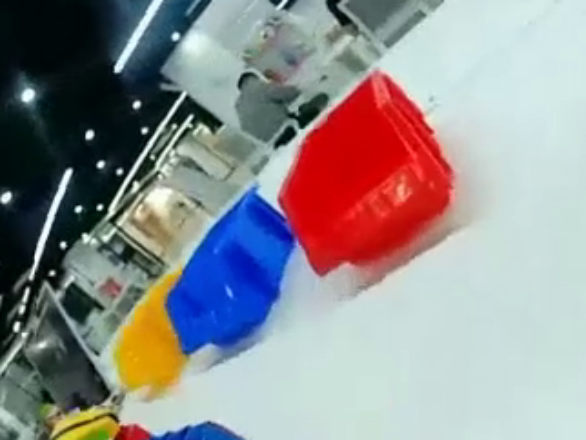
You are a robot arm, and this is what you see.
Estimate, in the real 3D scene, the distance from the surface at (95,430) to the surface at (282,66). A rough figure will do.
Just about 406 cm.
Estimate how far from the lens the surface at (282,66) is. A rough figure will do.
Maybe 383 cm.
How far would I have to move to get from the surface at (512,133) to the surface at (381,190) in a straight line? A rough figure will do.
I'd say 12 cm.
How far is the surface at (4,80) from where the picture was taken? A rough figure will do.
It's 227 cm away.
